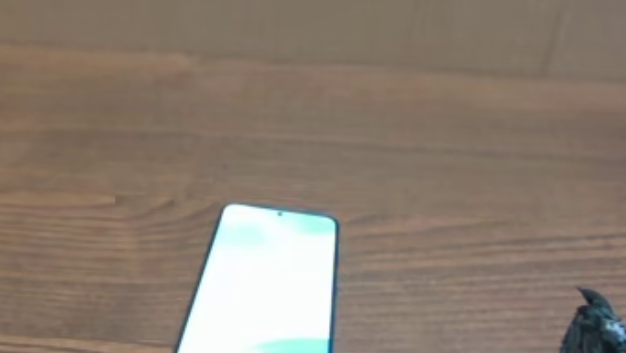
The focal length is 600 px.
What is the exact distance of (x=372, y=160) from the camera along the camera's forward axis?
0.469 meters

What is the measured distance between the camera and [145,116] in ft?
1.591

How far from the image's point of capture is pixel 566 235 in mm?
419

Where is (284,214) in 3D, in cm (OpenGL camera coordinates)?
(-1.9, -2.4, -38.2)

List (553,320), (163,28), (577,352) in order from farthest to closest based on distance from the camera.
(163,28), (553,320), (577,352)

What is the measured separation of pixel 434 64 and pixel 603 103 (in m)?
0.160

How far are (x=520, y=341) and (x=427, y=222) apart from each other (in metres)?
0.100

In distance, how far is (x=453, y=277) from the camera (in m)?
0.370

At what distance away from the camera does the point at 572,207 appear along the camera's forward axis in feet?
1.466

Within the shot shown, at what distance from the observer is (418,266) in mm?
375

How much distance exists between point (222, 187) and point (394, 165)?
135 millimetres

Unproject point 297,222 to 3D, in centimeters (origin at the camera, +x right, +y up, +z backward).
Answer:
(-1.1, -2.8, -37.8)

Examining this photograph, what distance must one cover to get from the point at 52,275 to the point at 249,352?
124 mm

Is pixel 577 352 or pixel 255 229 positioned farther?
pixel 255 229

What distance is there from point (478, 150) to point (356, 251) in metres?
0.174

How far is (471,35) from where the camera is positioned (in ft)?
2.021

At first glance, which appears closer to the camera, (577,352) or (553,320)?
(577,352)

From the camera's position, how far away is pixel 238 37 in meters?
0.594

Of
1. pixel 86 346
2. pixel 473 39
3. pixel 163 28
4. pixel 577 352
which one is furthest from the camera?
pixel 473 39

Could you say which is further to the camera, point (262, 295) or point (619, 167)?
point (619, 167)

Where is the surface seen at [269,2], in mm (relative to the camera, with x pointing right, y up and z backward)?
(-43, 172, -577)

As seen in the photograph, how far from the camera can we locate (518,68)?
0.641 m

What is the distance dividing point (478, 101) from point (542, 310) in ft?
0.859
